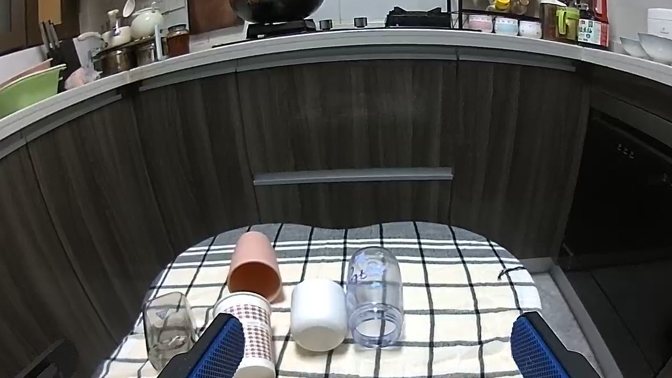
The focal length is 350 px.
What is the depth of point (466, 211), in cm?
104.8
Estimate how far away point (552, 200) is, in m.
1.023
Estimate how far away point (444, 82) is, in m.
0.854
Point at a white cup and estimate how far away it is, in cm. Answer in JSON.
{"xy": [317, 301], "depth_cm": 37.5}
